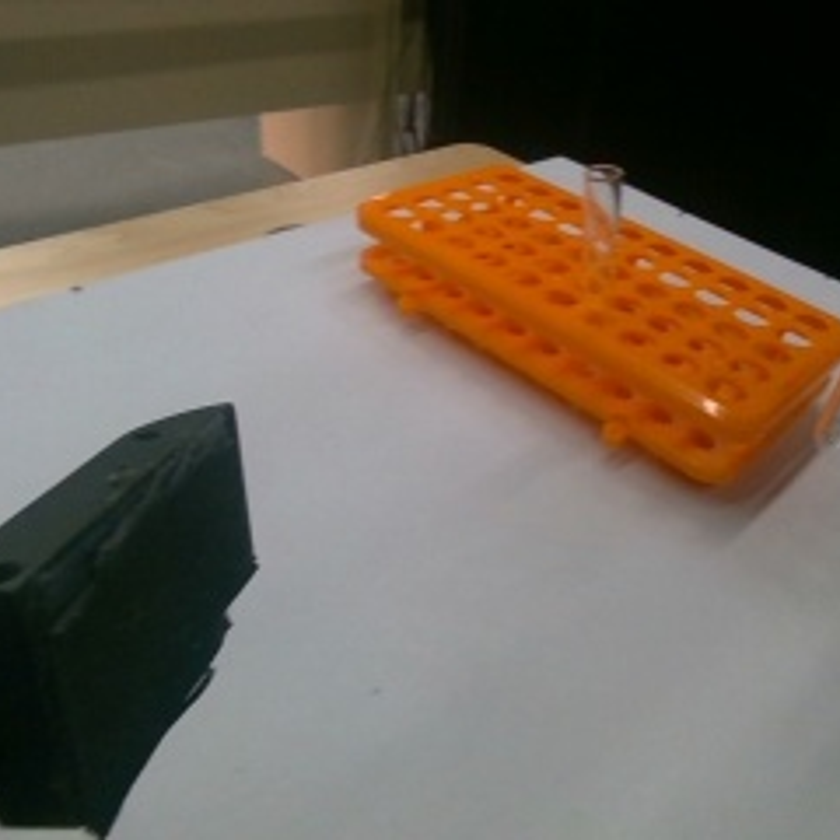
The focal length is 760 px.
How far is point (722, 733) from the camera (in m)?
0.25
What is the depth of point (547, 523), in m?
0.31
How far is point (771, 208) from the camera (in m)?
1.17
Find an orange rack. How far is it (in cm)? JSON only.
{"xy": [694, 358], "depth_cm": 33.2}
